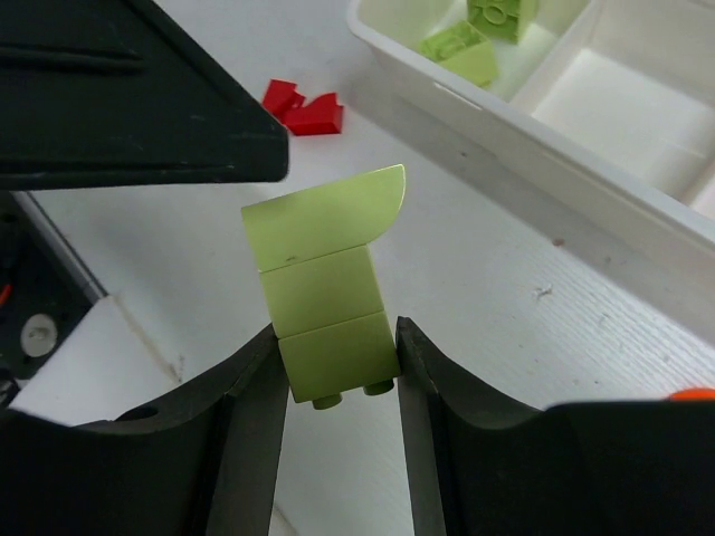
Prompt: please estimate depth for the tray located at (524, 128)
No need to be exact.
Response: 178 millimetres

Prompt: Need the farther of the point at (455, 20) and the point at (77, 171) from the camera.
Response: the point at (455, 20)

Prompt: Find the depth of the point at (227, 293). No need to be exact.
Response: 272 millimetres

Prompt: What's the distance from my viewpoint to the point at (358, 142)? No need to be exact.
Response: 267 millimetres

Prompt: Work out how far the point at (385, 508) is from the camera's viewpoint. No need to be exact.
Response: 224 millimetres

Prompt: distance the point at (455, 20) and the tray located at (524, 128)
No need to be exact.
Response: 123 millimetres

Prompt: Which is more close to camera, the point at (96, 232) or the point at (411, 182)?
Response: the point at (411, 182)

Prompt: dist the point at (227, 293) to the point at (411, 182)? No need to be exact.
Response: 130 millimetres

